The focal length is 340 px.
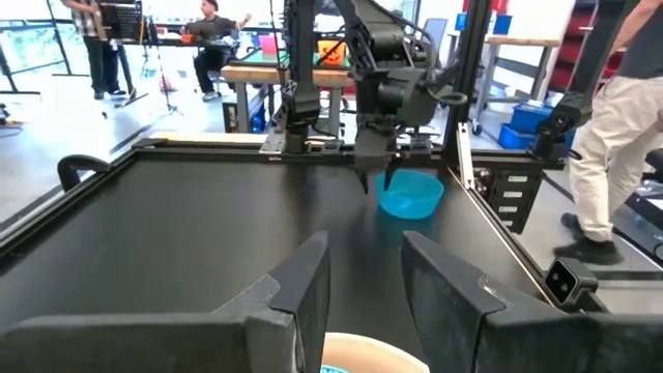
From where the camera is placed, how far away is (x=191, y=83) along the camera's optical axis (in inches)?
134.12

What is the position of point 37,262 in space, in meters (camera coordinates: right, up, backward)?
(-0.382, -0.095, -0.427)

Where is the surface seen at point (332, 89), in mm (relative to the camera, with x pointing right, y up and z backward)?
(-13, 453, -1534)

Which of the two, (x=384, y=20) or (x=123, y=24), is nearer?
(x=384, y=20)

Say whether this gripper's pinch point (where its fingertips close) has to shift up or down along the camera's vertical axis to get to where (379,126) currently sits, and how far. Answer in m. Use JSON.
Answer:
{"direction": "up", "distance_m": 0.116}

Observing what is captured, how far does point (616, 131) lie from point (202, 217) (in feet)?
5.630

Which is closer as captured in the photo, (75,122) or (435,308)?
(435,308)

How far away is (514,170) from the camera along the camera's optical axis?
0.767 meters

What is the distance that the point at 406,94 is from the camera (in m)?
0.462

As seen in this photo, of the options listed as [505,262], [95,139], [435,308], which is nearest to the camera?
[435,308]

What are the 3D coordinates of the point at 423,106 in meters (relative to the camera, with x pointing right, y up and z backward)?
(0.127, 0.119, -0.482)

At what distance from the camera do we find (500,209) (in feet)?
2.676

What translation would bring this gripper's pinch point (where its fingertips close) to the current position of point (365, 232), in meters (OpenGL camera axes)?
(0.039, -0.051, -0.432)

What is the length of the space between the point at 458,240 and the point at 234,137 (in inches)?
23.00

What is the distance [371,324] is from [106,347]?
1.220 ft

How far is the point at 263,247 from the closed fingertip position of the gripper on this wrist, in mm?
402

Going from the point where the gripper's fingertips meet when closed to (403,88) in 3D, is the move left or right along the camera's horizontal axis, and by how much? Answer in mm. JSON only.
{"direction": "right", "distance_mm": 85}

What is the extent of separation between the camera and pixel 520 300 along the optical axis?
0.063 meters

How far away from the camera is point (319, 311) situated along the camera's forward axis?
3.19 inches

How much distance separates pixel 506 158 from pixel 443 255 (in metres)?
0.798

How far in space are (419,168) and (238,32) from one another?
273.7cm

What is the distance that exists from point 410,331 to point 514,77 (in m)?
3.606

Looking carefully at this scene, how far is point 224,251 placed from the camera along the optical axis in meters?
0.476

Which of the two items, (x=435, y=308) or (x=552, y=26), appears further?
(x=552, y=26)

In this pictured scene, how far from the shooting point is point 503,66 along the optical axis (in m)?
3.405

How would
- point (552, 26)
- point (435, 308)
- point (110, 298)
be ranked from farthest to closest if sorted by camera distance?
1. point (552, 26)
2. point (110, 298)
3. point (435, 308)

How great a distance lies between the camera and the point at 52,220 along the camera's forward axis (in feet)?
1.642
